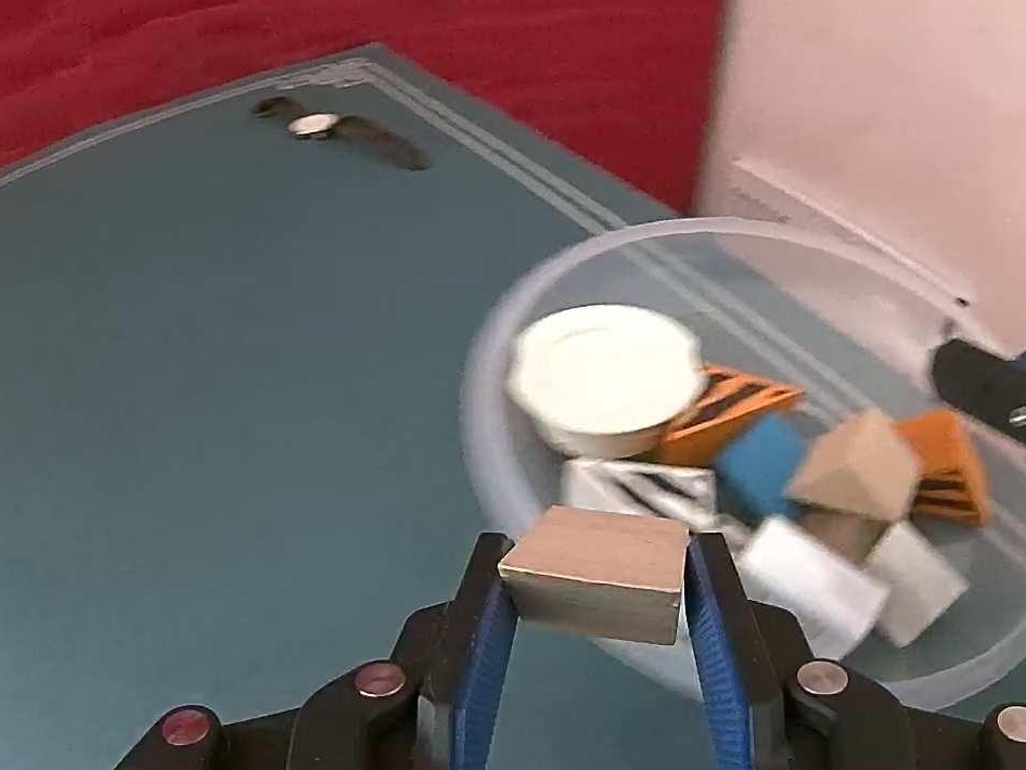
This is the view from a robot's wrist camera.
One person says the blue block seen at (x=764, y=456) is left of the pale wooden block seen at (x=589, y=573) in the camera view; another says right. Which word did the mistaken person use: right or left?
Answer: left
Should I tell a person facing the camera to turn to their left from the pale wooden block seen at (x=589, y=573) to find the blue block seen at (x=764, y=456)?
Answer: yes
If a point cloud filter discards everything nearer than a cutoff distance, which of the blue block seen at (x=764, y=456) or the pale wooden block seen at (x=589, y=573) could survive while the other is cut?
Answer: the blue block
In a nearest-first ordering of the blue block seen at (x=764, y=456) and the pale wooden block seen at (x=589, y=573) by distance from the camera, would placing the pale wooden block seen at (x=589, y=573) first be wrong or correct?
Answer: correct
